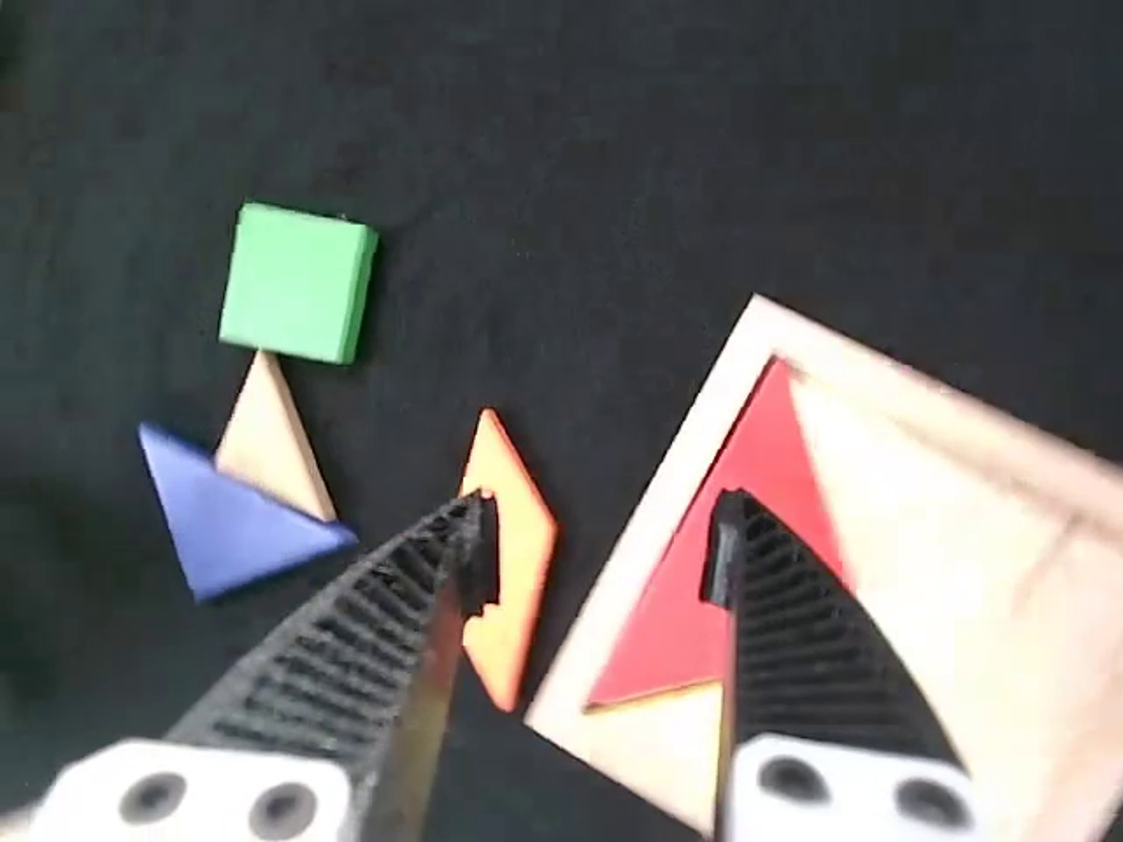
Q: Were this image turned on its side clockwise, would the orange parallelogram be shown above or below the small tan triangle at column 274, row 439?
[A] below
[B] above
A: [A]
Q: To crop the red triangle at column 676, row 614 out of this picture while leaving the green square in, which edge, left or right, should the crop come from?
[A] right
[B] left
A: [A]
Q: If the small tan triangle at column 274, row 439 and the orange parallelogram traded places, would the orange parallelogram end up to the right or left of the small tan triangle at column 274, row 439?
[A] left
[B] right
A: [A]
